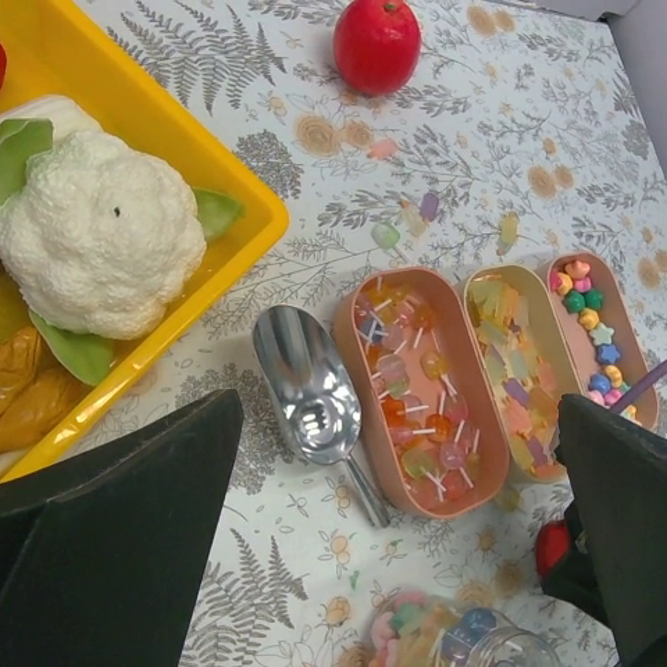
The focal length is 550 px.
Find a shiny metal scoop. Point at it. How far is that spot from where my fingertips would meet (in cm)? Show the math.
Where the fingertips would meet: at (398, 404), depth ≈ 14.9 cm
Shiny metal scoop: at (317, 406), depth ≈ 36.0 cm
Ahead = object depth - fingertip depth = 36.0 - 14.9 = 21.1 cm
Right of the fingertips ≈ -5.5 cm
Down from the fingertips ≈ 2.7 cm
Total distance = sqrt(ahead^2 + right^2 + down^2) = sqrt(21.1^2 + (-5.5)^2 + 2.7^2) = 22.0 cm
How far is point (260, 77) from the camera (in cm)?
45.3
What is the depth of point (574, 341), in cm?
55.7
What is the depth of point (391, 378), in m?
0.418
